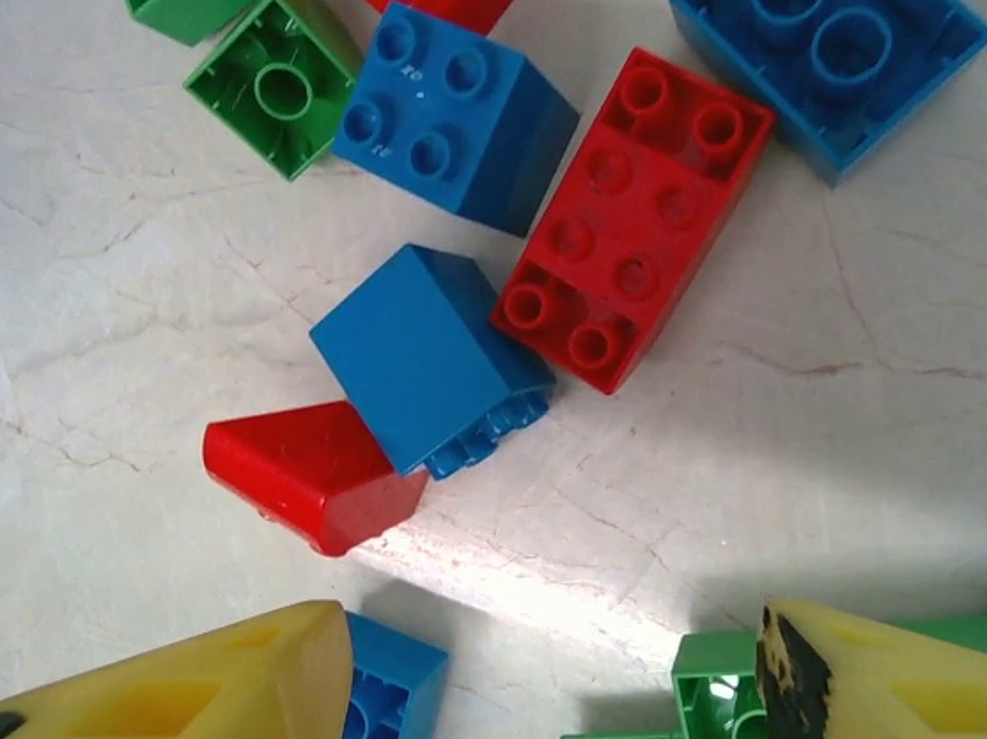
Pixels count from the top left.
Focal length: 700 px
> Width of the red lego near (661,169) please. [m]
0.03 metres
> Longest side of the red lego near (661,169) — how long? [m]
0.06 metres
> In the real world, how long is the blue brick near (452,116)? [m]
0.05 metres
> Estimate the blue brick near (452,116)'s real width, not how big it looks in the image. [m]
0.03 metres
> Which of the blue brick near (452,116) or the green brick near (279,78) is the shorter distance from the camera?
the blue brick
